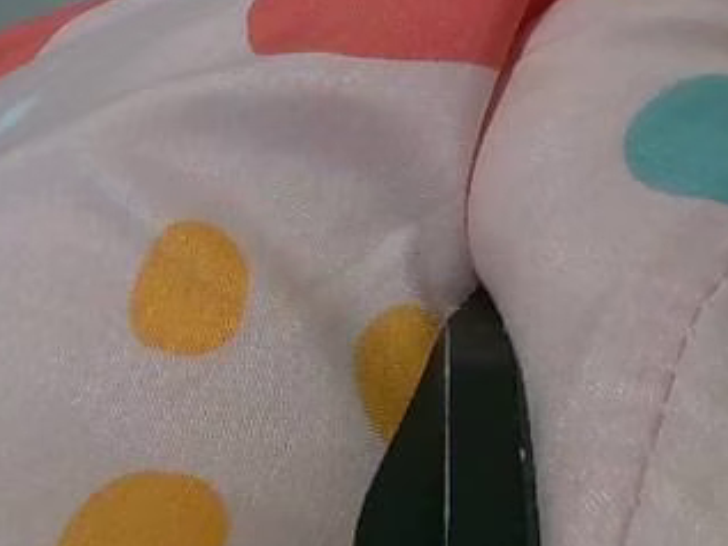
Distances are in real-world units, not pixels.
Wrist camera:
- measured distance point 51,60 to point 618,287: 0.122 meters
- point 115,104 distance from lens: 0.120 meters
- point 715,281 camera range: 0.073 meters
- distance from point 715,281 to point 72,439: 0.062 meters
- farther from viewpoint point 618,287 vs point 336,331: point 336,331
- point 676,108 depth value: 0.094 meters
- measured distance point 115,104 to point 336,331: 0.044 meters
